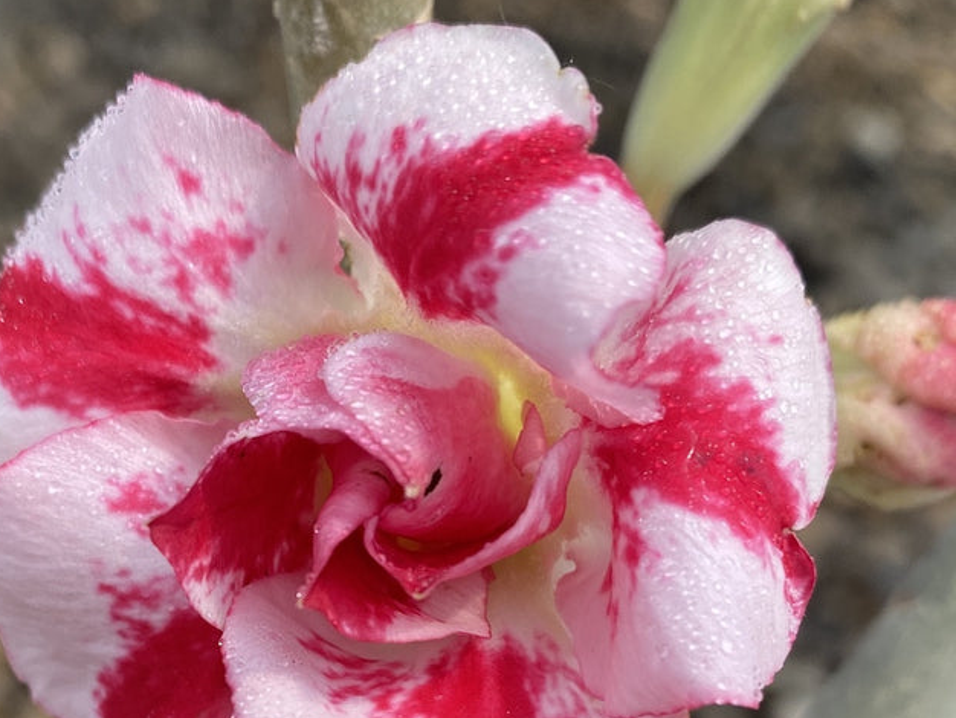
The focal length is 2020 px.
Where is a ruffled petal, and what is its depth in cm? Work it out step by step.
Position in the image: (706, 483)
Edge pixels: (665, 708), (752, 226)
Span in pixels = √((752 − 665)² + (708 − 226)²) = 490 px
Physical span ≈ 3.4 cm
Depth = focal length × physical span ÷ span in pixels = 2020 × 3.4 ÷ 490 = 14.0 cm
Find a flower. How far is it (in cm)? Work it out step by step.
Position in the image: (385, 478)
Edge pixels: (19, 246), (758, 698)
Span in pixels = √((758 − 19)² + (698 − 246)²) = 866 px
Physical span ≈ 6.3 cm
Depth = focal length × physical span ÷ span in pixels = 2020 × 6.3 ÷ 866 = 14.7 cm
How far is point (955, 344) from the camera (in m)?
0.160
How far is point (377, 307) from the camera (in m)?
0.155
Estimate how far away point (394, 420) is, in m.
0.140
